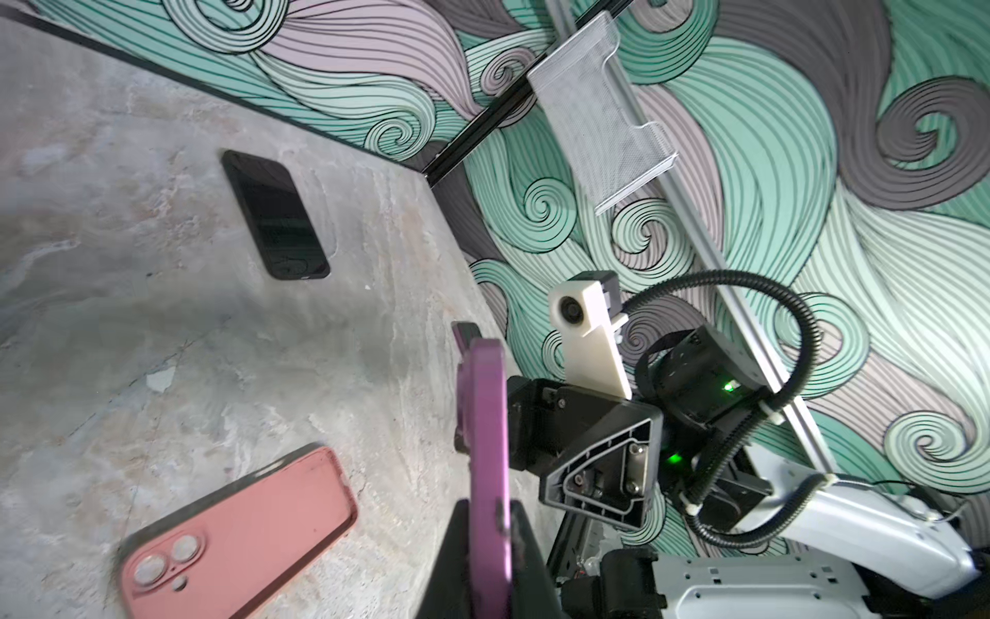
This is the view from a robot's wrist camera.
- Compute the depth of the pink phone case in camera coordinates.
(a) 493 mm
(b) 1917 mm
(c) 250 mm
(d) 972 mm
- c
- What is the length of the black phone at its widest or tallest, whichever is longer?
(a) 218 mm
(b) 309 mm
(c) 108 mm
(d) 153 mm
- d
